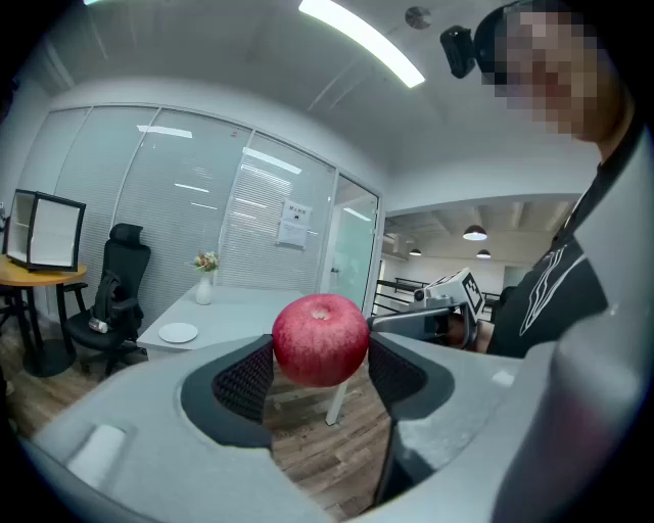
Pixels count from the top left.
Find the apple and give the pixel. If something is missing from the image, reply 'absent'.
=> (319, 338)
